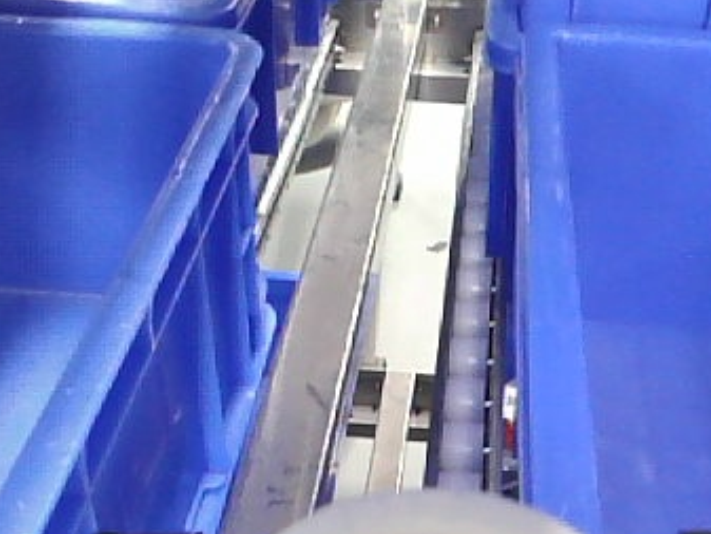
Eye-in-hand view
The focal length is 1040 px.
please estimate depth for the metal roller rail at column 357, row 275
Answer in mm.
That's 600 millimeters.
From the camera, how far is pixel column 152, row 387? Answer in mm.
388 millimeters.
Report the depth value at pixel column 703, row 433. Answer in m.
That's 0.508 meters.
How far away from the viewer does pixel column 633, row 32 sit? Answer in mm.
It's about 483 millimeters away.
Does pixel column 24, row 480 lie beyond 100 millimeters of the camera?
yes
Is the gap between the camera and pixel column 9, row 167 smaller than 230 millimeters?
no
